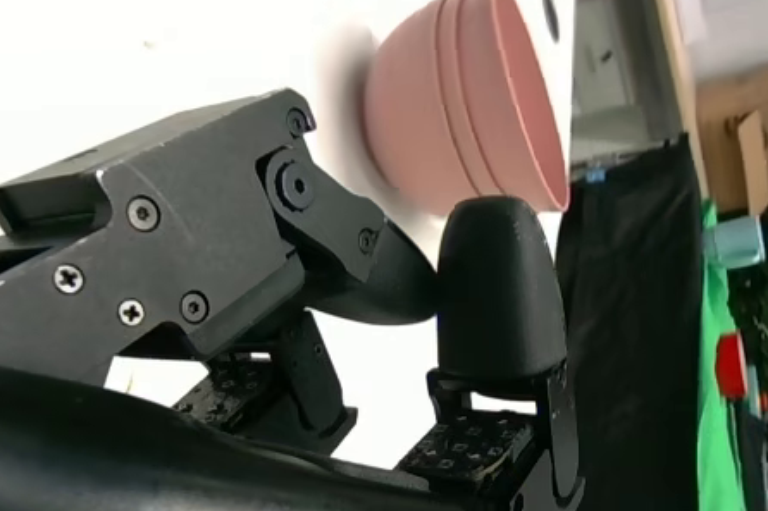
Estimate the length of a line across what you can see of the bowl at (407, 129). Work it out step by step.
Real size ≈ 9.1 cm
Edges: (402, 22), (427, 209)
Size in pixels = √((427 - 402)² + (209 - 22)²) = 189 px
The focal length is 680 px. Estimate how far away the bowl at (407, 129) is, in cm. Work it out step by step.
Distance = focal length × real size / size in pixels = 680 × 9.1 / 189 = 32.7 cm
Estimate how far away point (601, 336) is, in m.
1.05
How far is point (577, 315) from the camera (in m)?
1.08
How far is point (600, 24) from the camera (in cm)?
180.6
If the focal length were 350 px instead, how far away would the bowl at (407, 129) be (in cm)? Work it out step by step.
Distance = focal length × real size / size in pixels = 350 × 9.1 / 189 = 16.9 cm
